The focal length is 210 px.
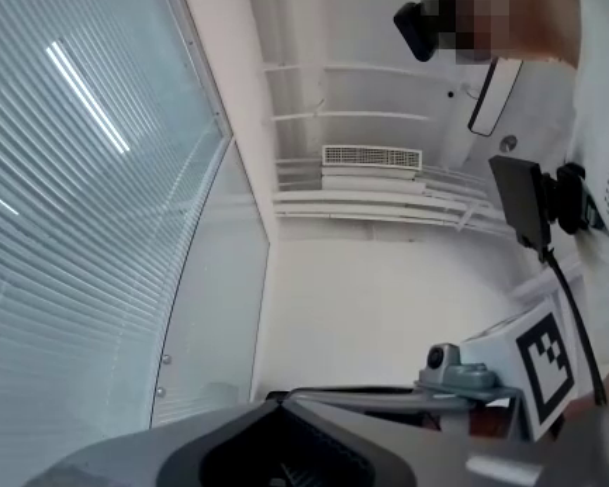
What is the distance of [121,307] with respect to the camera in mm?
403

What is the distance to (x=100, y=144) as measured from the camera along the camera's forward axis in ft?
1.171

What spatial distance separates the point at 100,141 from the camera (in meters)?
0.356

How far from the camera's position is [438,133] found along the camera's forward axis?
2026mm

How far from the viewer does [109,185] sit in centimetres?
39.0

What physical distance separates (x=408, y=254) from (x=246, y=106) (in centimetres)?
206.8

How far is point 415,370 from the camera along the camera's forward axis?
64.11 inches

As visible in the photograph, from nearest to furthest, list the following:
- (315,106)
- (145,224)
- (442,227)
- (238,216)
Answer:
(145,224)
(238,216)
(315,106)
(442,227)

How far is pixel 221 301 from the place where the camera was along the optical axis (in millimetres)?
997

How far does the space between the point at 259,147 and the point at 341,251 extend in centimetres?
128.3

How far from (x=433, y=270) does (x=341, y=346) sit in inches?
53.28

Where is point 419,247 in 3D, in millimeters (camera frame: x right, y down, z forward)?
(1325, 3, 2368)

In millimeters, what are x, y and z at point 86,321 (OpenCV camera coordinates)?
(-467, 145, 295)

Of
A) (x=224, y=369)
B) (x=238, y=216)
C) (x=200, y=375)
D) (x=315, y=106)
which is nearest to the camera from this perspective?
(x=200, y=375)

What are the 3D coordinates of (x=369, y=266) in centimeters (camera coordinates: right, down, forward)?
(67.3, 22.7, 218.8)

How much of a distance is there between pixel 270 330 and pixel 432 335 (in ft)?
5.153

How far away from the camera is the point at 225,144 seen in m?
1.067

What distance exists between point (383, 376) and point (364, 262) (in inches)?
44.42

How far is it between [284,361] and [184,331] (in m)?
1.229

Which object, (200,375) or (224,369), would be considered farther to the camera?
(224,369)

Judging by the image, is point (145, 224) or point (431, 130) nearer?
point (145, 224)

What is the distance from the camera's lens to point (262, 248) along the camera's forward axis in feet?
6.153

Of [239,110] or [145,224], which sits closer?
[145,224]
